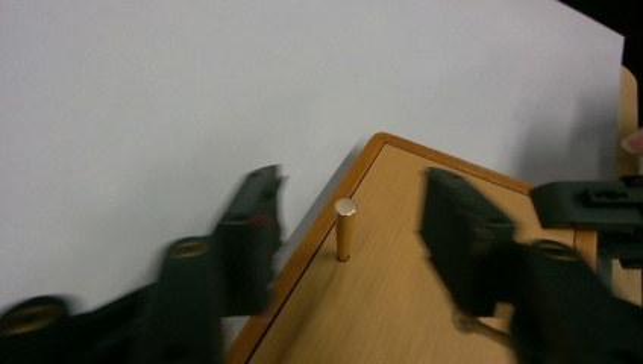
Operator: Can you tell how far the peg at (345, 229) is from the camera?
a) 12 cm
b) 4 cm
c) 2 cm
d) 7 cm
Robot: a
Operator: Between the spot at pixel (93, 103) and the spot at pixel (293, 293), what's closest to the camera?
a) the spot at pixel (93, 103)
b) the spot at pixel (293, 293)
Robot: b
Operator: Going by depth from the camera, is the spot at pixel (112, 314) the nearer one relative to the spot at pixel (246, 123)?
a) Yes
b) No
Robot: a
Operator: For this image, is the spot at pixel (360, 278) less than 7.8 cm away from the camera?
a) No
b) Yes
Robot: a
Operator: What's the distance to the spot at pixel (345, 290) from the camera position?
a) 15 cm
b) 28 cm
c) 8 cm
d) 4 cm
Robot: a
